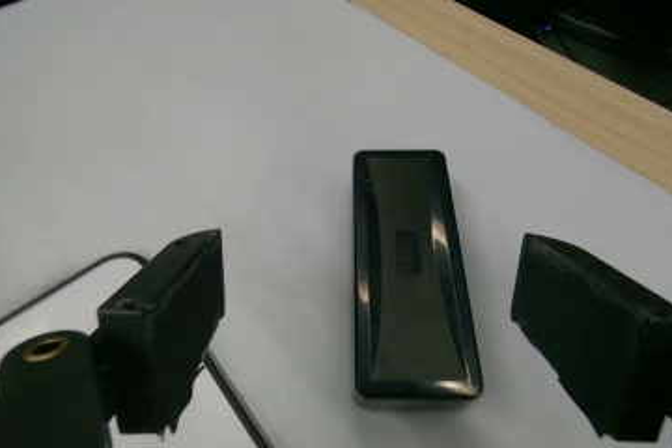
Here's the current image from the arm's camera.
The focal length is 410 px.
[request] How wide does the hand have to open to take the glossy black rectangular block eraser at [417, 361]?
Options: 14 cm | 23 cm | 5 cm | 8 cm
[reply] 5 cm
